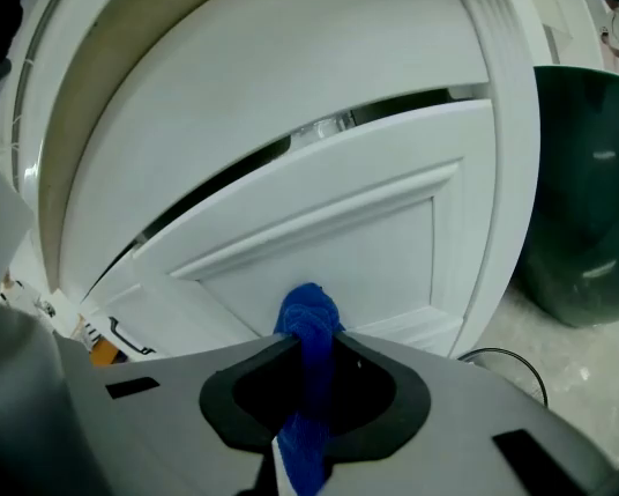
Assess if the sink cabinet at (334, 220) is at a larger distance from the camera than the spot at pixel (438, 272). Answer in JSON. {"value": false}
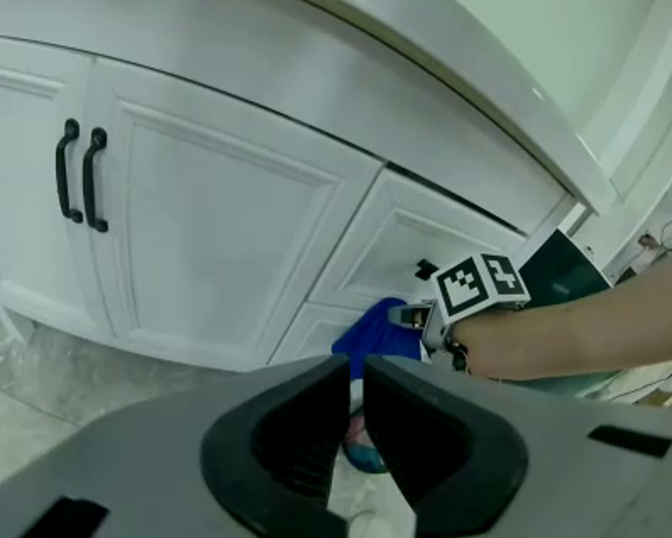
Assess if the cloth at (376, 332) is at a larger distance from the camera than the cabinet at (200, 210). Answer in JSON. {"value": true}
